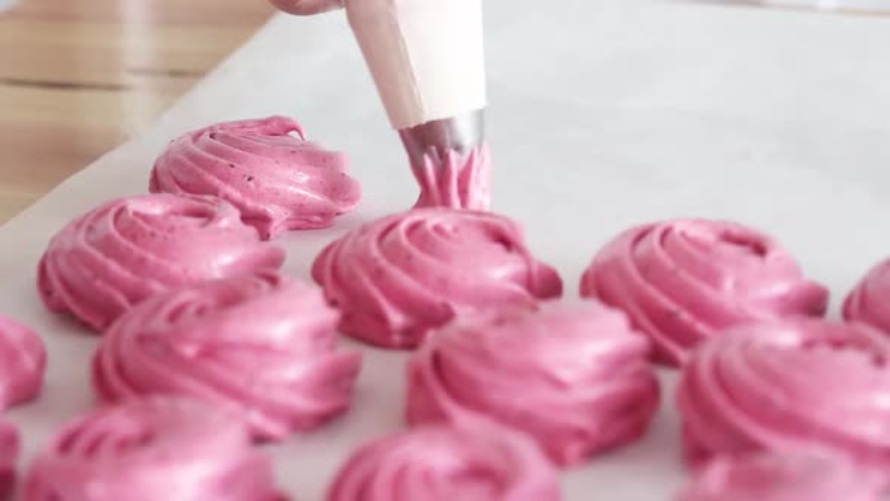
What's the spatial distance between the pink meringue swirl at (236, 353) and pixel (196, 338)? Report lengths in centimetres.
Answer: Just about 0.9 cm.
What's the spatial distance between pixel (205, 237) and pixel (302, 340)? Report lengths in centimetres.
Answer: Just about 5.4 cm.
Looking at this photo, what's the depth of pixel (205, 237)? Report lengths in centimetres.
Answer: About 47.6 cm.
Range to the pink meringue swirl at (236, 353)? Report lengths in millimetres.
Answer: I'd estimate 425 mm.
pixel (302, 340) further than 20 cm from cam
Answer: Yep.
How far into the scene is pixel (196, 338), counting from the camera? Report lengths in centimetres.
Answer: 42.4 cm, roughly.
